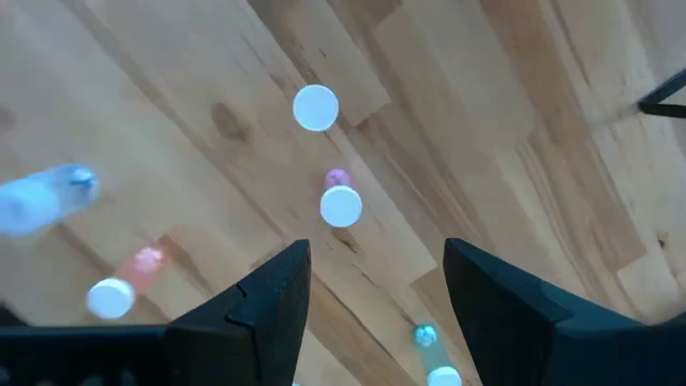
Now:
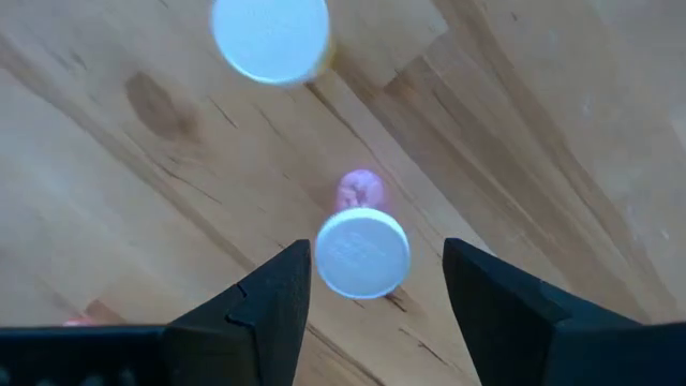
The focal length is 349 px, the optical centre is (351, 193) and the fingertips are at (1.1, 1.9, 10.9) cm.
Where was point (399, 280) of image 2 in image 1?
[352, 230]
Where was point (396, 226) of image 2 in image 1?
[358, 197]
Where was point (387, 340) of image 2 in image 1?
[343, 270]
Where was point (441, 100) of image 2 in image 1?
[383, 135]
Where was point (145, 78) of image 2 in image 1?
[222, 106]
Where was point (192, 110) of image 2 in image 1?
[248, 127]
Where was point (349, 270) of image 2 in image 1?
[329, 219]
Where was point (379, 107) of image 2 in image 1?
[352, 137]
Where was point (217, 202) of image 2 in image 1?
[254, 180]
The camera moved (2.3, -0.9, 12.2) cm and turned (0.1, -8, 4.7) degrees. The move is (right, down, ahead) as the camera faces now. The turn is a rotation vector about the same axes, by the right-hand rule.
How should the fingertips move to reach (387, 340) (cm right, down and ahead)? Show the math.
Match in image 1: (343, 270)
Lens distortion: small
With the camera's turn undone = (343, 270) rotated by (-0.1, 8, -4.7) degrees = (398, 270)
Parallax in y = 270 - 340 = -70 px
Pixels from centre = 270 - 193 = 77 px
Depth = (focal length * move down - pixels from centre * move ahead) / parallax = (349 * (-0.9) - 77 * 12.2) / (-70) = (-314.1 - 939.4) / (-70) = -1253.5 / (-70) = 17.9 cm
Right of the camera = (x - centre x) * depth / focal length = (387 - 351) * 17.9 / 349 = 1.8 cm
Down from the camera = (y - centre y) * depth / focal length = (340 - 193) * 17.9 / 349 = 7.5 cm
From the fingertips = (right, down, depth) - fingertips = (1.8, 7.5, 17.9) - (1.1, 1.9, 10.9) = (0.7, 5.6, 7.0) cm
Between the fingers? no
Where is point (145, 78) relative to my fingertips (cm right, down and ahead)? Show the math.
Match in image 1: (222, 106)
Lens distortion: small
With the camera's turn undone = (222, 106) rotated by (-0.1, 8, -4.7) degrees = (269, 119)
Parallax in x = 269 - 145 = 124 px
Pixels from centre = 269 - 351 = -82 px
Depth = (focal length * move right - pixels from centre * move ahead) / parallax = (349 * 2.3 - (-82) * 12.2) / 124 = (802.7 - (-1000.4)) / 124 = 1803.1 / 124 = 14.5 cm
Right of the camera = (x - centre x) * depth / focal length = (145 - 351) * 14.5 / 349 = -8.6 cm
Down from the camera = (y - centre y) * depth / focal length = (78 - 193) * 14.5 / 349 = -4.8 cm
From the fingertips = (right, down, depth) - fingertips = (-8.6, -4.8, 14.5) - (1.1, 1.9, 10.9) = (-9.7, -6.7, 3.6) cm
Between the fingers? no
